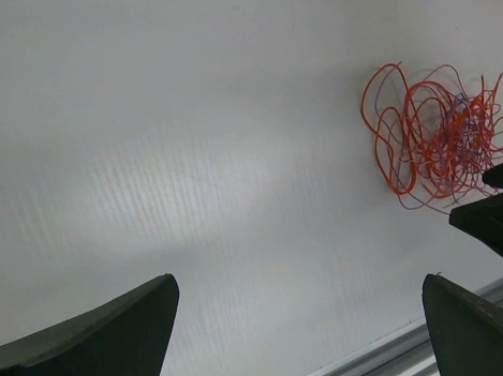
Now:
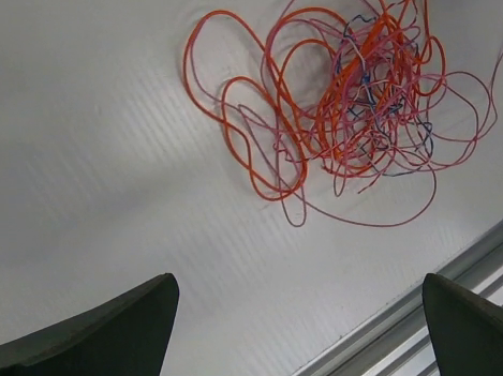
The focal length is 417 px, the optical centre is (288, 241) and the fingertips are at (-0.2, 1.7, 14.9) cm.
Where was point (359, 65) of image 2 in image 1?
[456, 124]
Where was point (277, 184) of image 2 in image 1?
[396, 183]
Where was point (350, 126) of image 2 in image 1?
[445, 161]
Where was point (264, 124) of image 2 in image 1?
[399, 141]
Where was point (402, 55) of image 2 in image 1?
[484, 124]
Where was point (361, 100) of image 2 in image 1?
[456, 145]
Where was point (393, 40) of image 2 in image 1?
[479, 113]
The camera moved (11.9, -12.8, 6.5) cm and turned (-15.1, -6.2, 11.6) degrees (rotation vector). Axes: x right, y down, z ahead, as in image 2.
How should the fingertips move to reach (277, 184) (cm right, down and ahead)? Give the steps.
In image 1: (396, 183)
Lens distortion: small
Without the rotation = (396, 183) rotated by (15.1, 6.2, -11.6) degrees = (429, 31)
Shift in y = 31 - 184 = -153 px
Pixels from centre = 31 - 241 = -210 px
Depth = (focal length × move down - pixels from centre × move ahead) / shift = (417 × (-12.8) - (-210) × 6.5) / (-153) = (-5337.6 - (-1365)) / (-153) = -3972.6 / (-153) = 26.0 cm
Right of the camera = (x - centre x) × depth / focal length = (277 - 288) × 26.0 / 417 = -0.7 cm
Down from the camera = (y - centre y) × depth / focal length = (184 - 241) × 26.0 / 417 = -3.6 cm
Offset = (right, down, depth) - fingertips = (-0.7, -3.6, 26.0) - (-0.2, 1.7, 14.9) = (-0.5, -5.3, 11.1) cm
Between the fingers? no
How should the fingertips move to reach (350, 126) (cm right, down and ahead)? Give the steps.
In image 1: (445, 161)
Lens distortion: small
Without the rotation = (445, 161) rotated by (15.1, 6.2, -11.6) degrees = (484, -10)
Shift in y = -10 - 126 = -136 px
Pixels from centre = -10 - 241 = -251 px
Depth = (focal length × move down - pixels from centre × move ahead) / shift = (417 × (-12.8) - (-251) × 6.5) / (-136) = (-5337.6 - (-1631.5)) / (-136) = -3706.1 / (-136) = 27.3 cm
Right of the camera = (x - centre x) × depth / focal length = (350 - 288) × 27.3 / 417 = 4.1 cm
Down from the camera = (y - centre y) × depth / focal length = (126 - 241) × 27.3 / 417 = -7.5 cm
Offset = (right, down, depth) - fingertips = (4.1, -7.5, 27.3) - (-0.2, 1.7, 14.9) = (4.3, -9.2, 12.4) cm
Between the fingers? no
